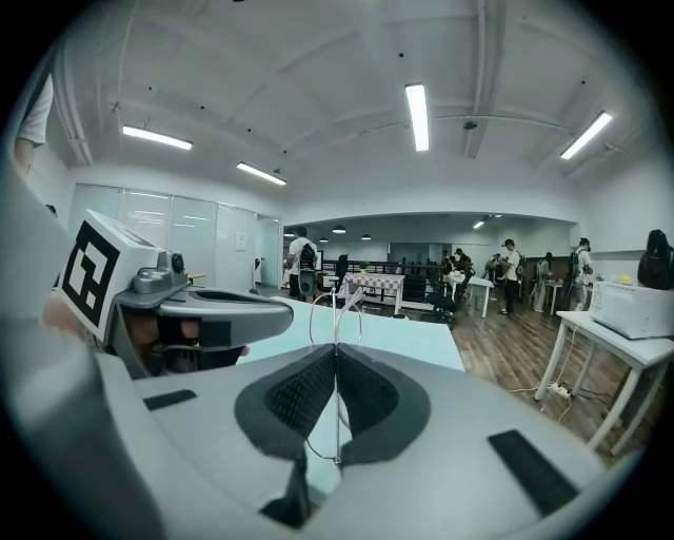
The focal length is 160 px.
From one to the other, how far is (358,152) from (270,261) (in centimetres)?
404.2

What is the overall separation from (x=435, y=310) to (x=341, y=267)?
77.62 inches

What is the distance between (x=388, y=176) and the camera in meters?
3.25

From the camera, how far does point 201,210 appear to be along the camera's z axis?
280.0 cm

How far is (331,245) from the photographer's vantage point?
5.81 m

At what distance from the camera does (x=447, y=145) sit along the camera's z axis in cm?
234.0

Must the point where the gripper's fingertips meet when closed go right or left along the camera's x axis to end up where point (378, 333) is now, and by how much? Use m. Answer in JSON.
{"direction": "right", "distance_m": 0.188}

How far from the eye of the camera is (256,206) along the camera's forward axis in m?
3.98

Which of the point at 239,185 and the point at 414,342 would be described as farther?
the point at 239,185

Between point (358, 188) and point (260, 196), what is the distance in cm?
272.7

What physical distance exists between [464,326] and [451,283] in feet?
3.00

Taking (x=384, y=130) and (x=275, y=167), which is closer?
(x=384, y=130)

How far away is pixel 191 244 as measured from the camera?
268.6 centimetres

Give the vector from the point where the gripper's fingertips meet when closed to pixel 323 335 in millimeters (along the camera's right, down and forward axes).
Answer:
(-43, 226, 510)

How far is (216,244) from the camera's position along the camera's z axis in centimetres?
316.2

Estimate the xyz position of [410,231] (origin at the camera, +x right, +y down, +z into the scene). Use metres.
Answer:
(2.530, -1.232, 5.084)

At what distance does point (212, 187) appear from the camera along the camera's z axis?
291.5 cm

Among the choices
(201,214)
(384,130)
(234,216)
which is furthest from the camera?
(234,216)

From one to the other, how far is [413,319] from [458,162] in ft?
10.90

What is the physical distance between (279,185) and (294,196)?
0.63 metres

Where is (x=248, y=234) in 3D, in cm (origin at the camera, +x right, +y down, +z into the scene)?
(-232.7, -86.7, 384.5)

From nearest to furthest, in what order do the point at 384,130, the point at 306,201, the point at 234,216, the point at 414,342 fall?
the point at 414,342, the point at 384,130, the point at 234,216, the point at 306,201

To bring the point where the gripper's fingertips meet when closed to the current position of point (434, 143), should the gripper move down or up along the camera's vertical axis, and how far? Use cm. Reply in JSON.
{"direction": "up", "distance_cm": 253.9}

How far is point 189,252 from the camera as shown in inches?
104.70

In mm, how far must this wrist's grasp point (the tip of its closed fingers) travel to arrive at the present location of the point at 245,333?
62

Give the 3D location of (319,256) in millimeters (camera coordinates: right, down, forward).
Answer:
(-345, -223, 3284)
